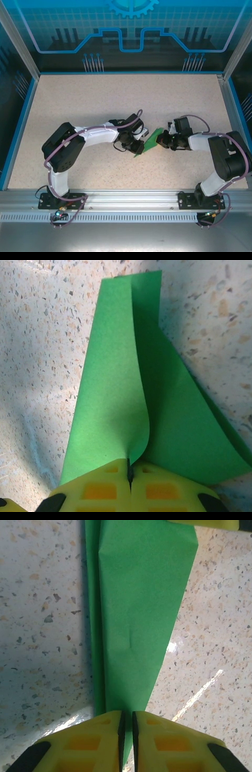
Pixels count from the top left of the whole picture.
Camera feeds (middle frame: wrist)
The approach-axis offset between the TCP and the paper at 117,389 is 7 millimetres.
